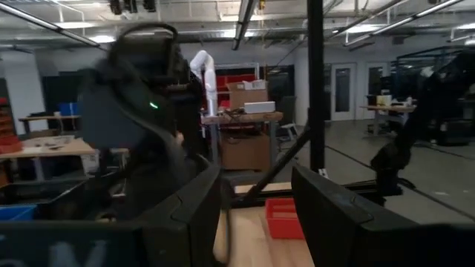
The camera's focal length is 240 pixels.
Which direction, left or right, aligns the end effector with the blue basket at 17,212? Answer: My answer: left.
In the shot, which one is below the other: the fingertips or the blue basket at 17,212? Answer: In the shot, the blue basket at 17,212 is below the fingertips.
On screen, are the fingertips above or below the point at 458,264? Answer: The fingertips appear above the point at 458,264 in the image.
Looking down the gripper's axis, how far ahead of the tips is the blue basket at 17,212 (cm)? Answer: Roughly 17.2 centimetres ahead of the tips.
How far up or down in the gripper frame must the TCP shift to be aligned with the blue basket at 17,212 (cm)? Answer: It's 15.4 centimetres down.
